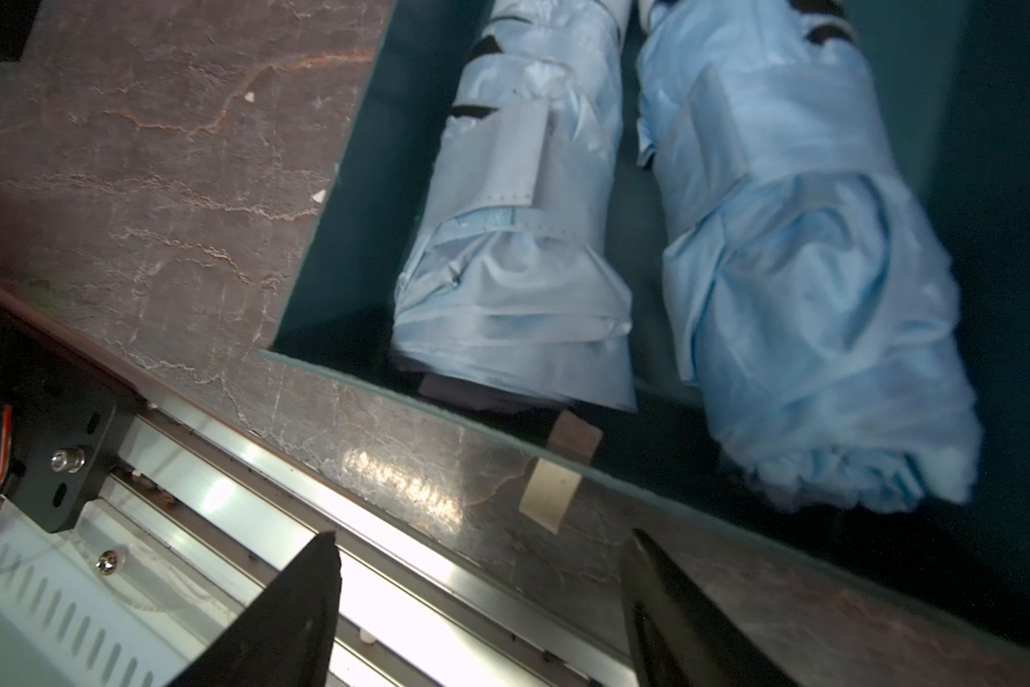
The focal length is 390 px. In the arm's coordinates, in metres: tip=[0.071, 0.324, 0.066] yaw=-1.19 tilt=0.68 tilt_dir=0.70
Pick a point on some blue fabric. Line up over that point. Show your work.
Blue fabric: at (810, 289)
Going straight down, the gripper lands at: (513, 502)
Gap right in the image ≈ 0.077 m
Gap up in the image ≈ 0.058 m
Image right, in the arm's axes = (cos(yaw), sin(yaw)) = (cos(-1.19), sin(-1.19)) = (0.372, -0.928)
Image up, in the arm's axes = (-sin(yaw), cos(yaw)) = (0.928, 0.372)
Move = gap right · image right + gap up · image up = 0.077 · (0.372, -0.928) + 0.058 · (0.928, 0.372) = (0.082, -0.050) m
New position = tip + move = (0.071, 0.324) + (0.082, -0.050) = (0.153, 0.274) m
Length of the move = √(0.082² + (-0.050)²) = 0.096 m
Already lined up (within 0.02 m)? 0.096 ≥ 0.02, so no
